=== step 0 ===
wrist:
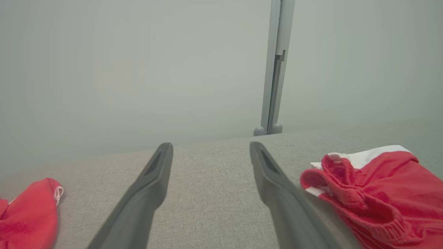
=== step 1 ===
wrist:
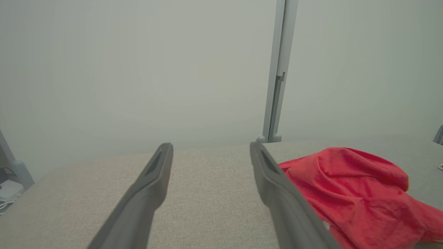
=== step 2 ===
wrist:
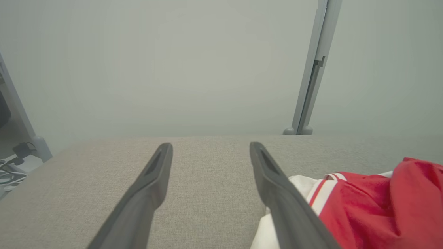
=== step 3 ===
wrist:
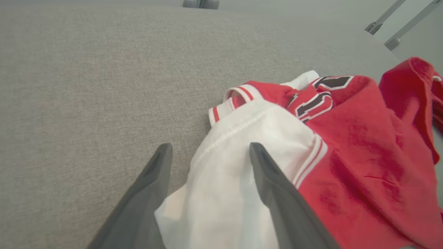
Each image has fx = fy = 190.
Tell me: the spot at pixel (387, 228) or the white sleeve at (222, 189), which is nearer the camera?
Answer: the white sleeve at (222, 189)
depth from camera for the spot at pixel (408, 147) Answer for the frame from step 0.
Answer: approx. 361 mm
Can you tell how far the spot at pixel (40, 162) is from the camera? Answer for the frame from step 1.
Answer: approx. 696 mm
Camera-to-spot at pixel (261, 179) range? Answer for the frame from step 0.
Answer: approx. 85 mm
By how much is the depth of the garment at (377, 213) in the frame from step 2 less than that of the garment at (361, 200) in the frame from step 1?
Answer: 46 mm
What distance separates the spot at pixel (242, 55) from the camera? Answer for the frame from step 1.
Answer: approx. 698 mm
